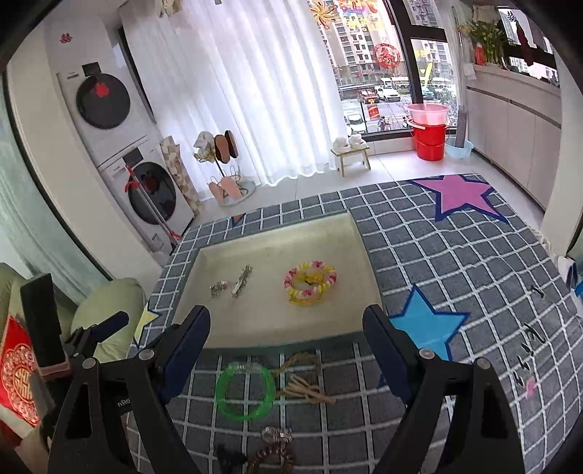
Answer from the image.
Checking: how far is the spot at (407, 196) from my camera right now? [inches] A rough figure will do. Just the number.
15

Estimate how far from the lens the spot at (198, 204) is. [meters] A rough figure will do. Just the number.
1.96

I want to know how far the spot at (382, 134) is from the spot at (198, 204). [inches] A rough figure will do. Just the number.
70

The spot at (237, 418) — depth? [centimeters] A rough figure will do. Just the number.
19

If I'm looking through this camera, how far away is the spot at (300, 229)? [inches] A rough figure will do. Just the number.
15

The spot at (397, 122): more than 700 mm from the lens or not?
Yes.

